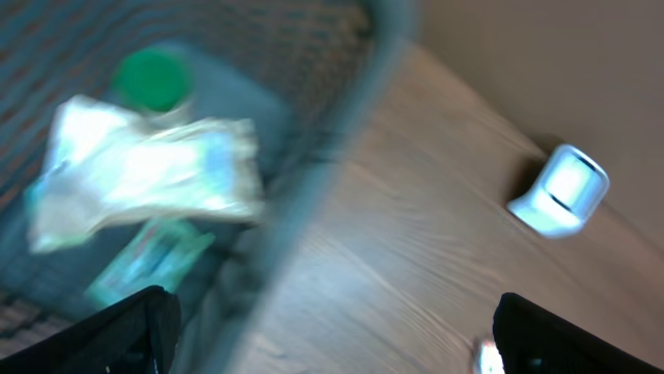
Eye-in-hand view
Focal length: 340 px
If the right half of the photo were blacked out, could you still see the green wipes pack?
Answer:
yes
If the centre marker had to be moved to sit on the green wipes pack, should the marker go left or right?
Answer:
left
